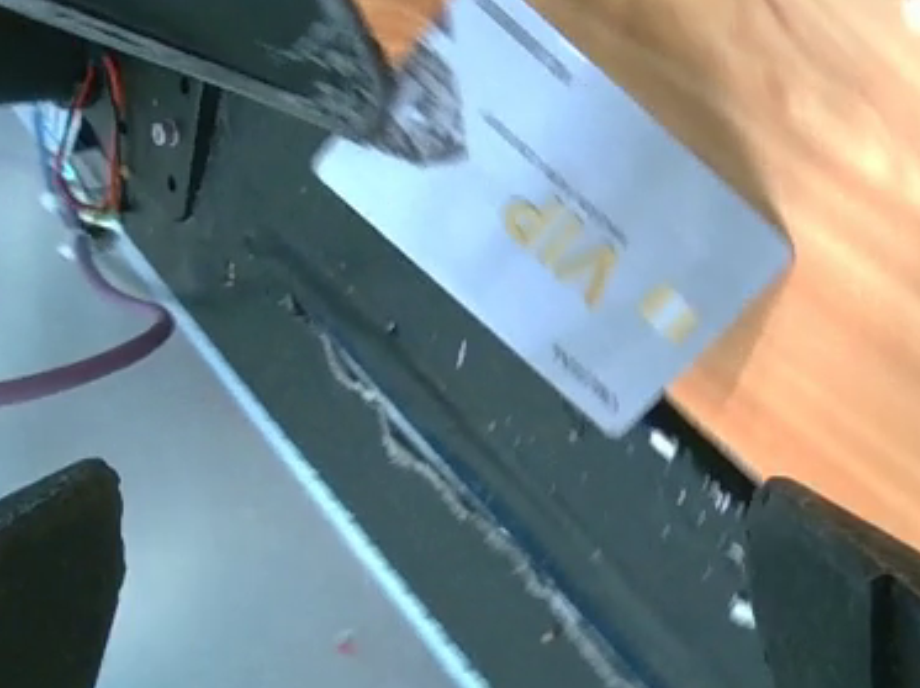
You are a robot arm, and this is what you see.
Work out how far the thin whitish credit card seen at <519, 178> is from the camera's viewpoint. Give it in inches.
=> 8.4 inches
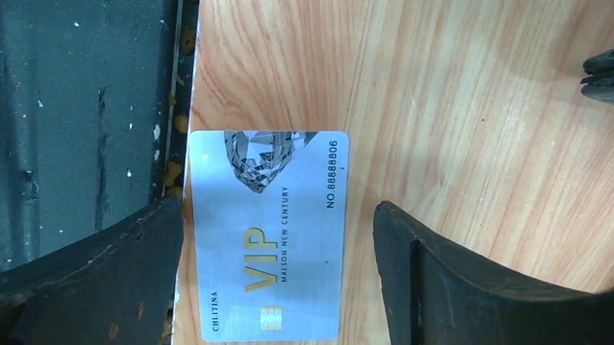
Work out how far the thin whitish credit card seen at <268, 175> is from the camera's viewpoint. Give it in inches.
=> 5.7 inches
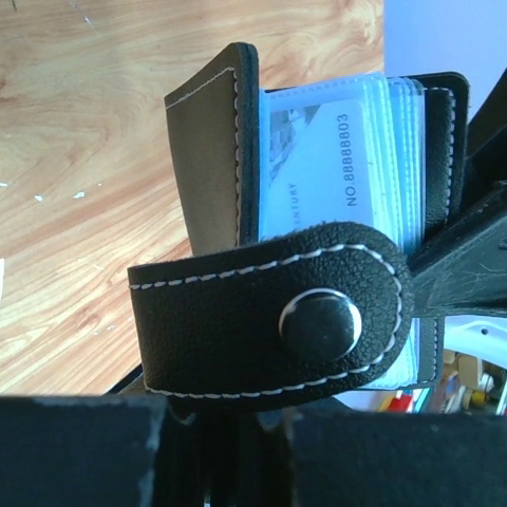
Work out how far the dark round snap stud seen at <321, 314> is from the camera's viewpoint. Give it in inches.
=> 2.9 inches
